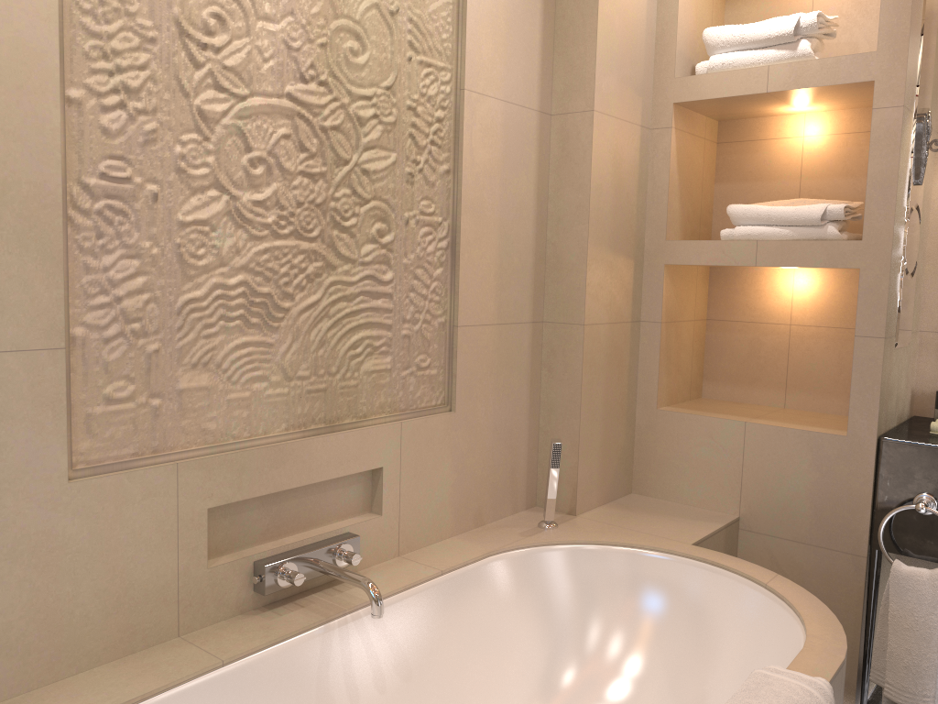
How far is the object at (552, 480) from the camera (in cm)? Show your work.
Edge pixels: (552, 442), (547, 529)
Real span ≈ 25.5 cm
Apparent span = √((552 - 547)² + (529 - 442)²) = 87 px
Focal length ≈ 810 px
Distance = focal length × real span / apparent span = 810 × 25.5 / 87 = 237.4 cm
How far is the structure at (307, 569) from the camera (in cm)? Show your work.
Edge pixels: (253, 570), (381, 596)
Real span ≈ 29.2 cm
Apparent span = √((381 - 253)² + (596 - 570)²) = 131 px
Distance = focal length × real span / apparent span = 810 × 29.2 / 131 = 180.5 cm
